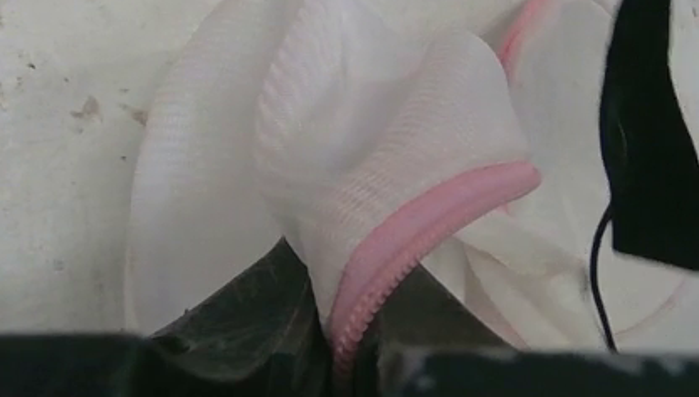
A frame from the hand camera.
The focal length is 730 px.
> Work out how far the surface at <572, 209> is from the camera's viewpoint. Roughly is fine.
About 316 millimetres.
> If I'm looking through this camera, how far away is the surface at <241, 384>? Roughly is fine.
About 52 millimetres.
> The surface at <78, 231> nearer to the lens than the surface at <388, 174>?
No.
